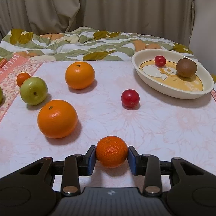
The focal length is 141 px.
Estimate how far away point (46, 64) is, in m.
0.352
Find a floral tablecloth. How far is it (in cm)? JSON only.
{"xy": [165, 128], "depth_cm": 20.9}
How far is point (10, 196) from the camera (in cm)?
4.2
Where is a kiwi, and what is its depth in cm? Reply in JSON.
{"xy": [186, 67], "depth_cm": 28.1}
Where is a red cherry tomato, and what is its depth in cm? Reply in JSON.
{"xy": [130, 99], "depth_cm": 22.4}
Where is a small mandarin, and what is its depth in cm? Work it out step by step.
Pixel: (112, 151)
Edge pixels: (112, 135), (112, 168)
Span in the image = 168 − 135 = 33 px
Real span ≈ 3.2 cm
Depth = focal length × real span ÷ span in the image = 141 × 3.2 ÷ 33 = 13.7 cm
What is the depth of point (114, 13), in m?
1.120
